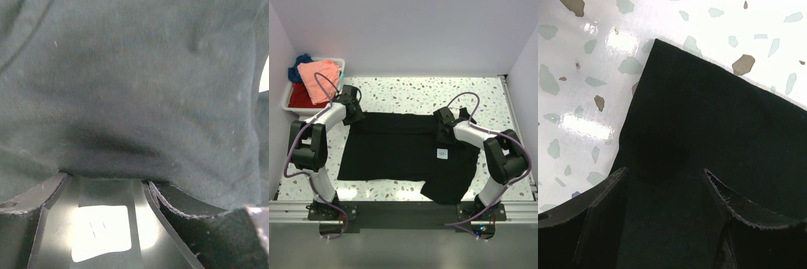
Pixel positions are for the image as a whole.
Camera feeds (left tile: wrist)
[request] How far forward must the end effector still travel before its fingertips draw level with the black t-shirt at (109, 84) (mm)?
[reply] 17 mm
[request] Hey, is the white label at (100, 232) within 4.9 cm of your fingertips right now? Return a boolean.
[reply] false
